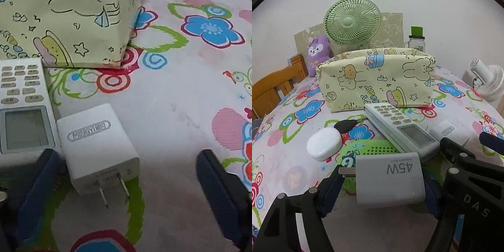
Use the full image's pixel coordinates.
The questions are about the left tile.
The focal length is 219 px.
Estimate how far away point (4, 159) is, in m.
0.111
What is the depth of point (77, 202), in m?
0.120
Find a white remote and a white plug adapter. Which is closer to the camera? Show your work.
White remote: pixel (23, 111), depth: about 14.2 cm
White plug adapter: pixel (99, 146), depth: about 12.0 cm
Comparison: 12.0 < 14.2
Closer: white plug adapter
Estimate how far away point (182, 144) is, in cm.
14.5
